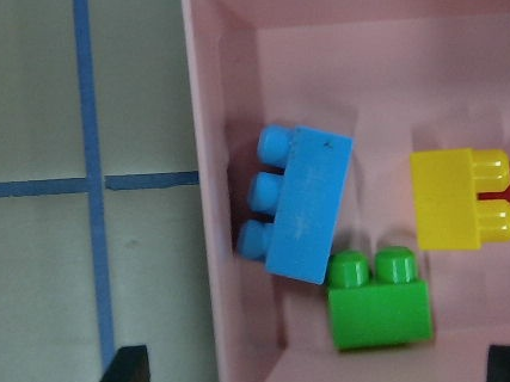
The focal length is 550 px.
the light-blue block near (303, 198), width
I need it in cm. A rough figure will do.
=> 6
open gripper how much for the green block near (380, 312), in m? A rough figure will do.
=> 0.06
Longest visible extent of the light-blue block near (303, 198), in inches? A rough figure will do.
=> 4
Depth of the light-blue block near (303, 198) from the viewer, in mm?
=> 341
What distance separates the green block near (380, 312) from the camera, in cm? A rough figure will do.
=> 35
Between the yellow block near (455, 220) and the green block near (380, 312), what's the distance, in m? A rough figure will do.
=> 0.07
